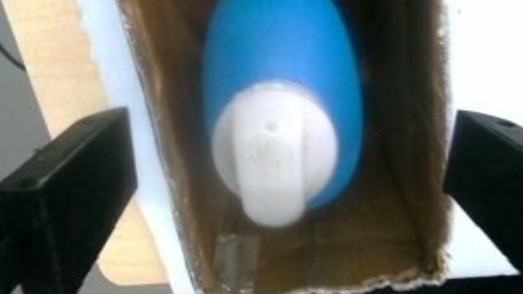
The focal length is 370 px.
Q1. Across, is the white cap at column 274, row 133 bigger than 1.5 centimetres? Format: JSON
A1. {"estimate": true}

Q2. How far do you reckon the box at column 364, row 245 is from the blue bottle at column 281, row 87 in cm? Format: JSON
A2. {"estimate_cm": 9.7}

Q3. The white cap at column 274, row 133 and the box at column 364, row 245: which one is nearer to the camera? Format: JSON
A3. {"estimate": "white cap"}

